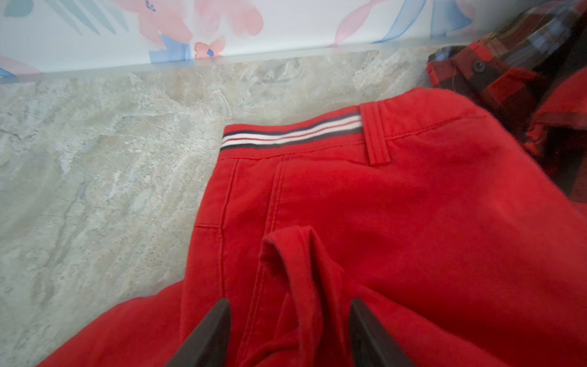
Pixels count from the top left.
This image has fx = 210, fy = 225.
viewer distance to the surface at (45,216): 18 centimeters
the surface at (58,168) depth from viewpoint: 20 centimeters
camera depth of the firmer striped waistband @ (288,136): 17 centimeters
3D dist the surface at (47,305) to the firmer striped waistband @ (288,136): 23 centimeters
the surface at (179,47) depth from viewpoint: 25 centimeters
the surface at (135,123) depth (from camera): 22 centimeters
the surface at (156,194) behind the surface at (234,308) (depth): 7 centimeters
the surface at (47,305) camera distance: 16 centimeters
